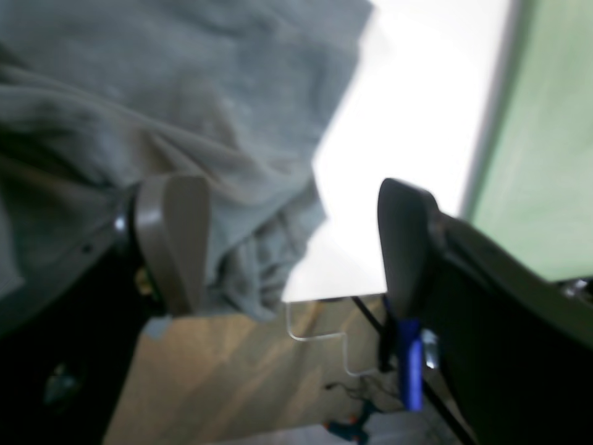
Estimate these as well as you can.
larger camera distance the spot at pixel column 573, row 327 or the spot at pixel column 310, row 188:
spot at pixel column 310, row 188
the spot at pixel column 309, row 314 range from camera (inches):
45
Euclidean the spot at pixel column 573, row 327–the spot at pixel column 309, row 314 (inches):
45
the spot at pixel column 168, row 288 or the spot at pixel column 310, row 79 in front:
spot at pixel column 168, row 288
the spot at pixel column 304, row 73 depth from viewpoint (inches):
6
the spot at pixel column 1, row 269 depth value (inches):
6
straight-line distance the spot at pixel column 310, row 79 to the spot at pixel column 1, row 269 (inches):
7
